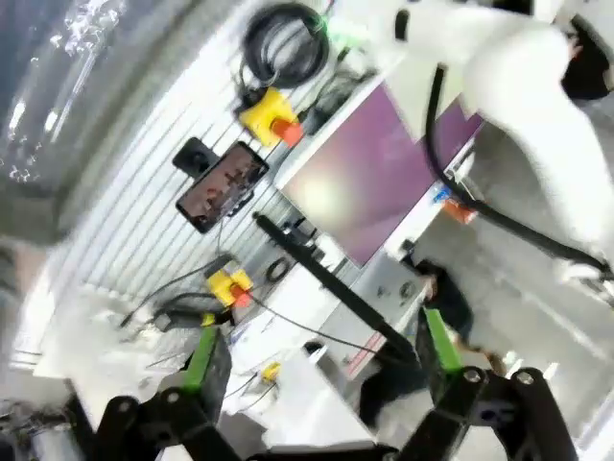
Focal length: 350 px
Q1. Of the two, point (506, 412) and point (590, 269), which is closest to the camera?
A1. point (506, 412)

Q2. Of the two, point (353, 77) and point (280, 435), which is closest to the camera?
A2. point (353, 77)

Q3. Of the two, point (454, 103) and point (283, 67), which is closest to the camera?
A3. point (283, 67)

Q4. Tell me how far into the scene point (303, 425) sits, measured from the camera. (in metres)
A4. 0.763 m

